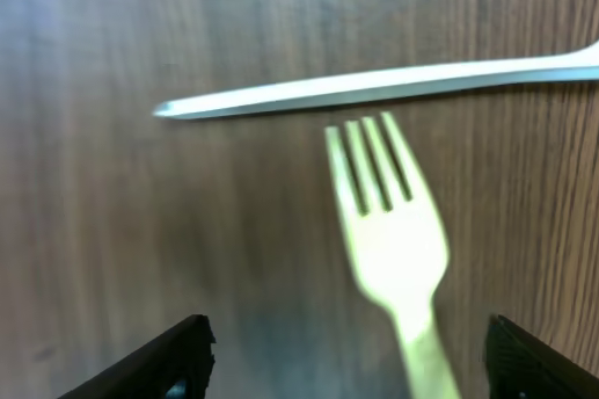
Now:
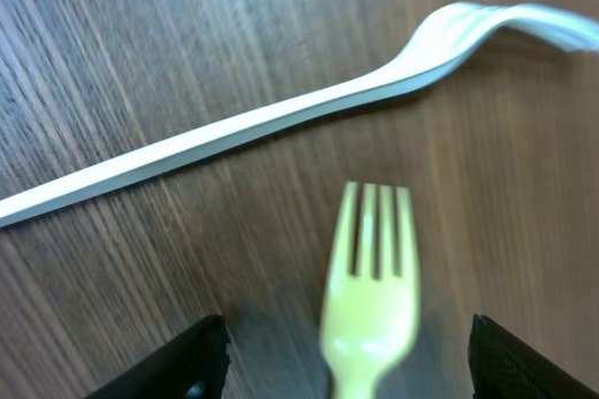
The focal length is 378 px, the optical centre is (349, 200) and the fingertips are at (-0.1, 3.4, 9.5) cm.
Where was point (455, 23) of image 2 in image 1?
out of view
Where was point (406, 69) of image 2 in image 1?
out of view
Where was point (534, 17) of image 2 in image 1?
out of view
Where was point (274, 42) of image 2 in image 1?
[490, 5]
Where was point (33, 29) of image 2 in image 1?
out of view
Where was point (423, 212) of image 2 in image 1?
[566, 193]
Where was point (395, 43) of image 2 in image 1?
[593, 32]
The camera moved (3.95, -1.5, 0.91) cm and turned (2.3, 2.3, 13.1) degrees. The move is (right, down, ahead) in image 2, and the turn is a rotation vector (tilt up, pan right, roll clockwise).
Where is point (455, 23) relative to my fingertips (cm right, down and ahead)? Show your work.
Same point in image 1: out of view, so can't triangulate
Estimated depth: about 9.6 cm
Right of the camera = (x - centre x) * depth / focal length = (455 - 349) * 9.6 / 378 = 2.7 cm
Down from the camera = (y - centre y) * depth / focal length = (23 - 200) * 9.6 / 378 = -4.5 cm
From the fingertips = (right, down, depth) - fingertips = (2.7, -4.5, 9.6) - (-0.1, 3.4, 9.5) = (2.8, -7.9, 0.1) cm
Would closing now pinch that exact spot? no
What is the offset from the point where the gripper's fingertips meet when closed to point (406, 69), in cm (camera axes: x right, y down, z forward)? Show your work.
Same point in image 1: out of view, so can't triangulate
Estimated depth: about 9.5 cm
Right of the camera = (x - centre x) * depth / focal length = (406 - 349) * 9.5 / 378 = 1.4 cm
Down from the camera = (y - centre y) * depth / focal length = (69 - 200) * 9.5 / 378 = -3.3 cm
From the fingertips = (right, down, depth) - fingertips = (1.4, -3.3, 9.5) - (-0.1, 3.4, 9.5) = (1.5, -6.7, 0.0) cm
Would closing now pinch that exact spot? no
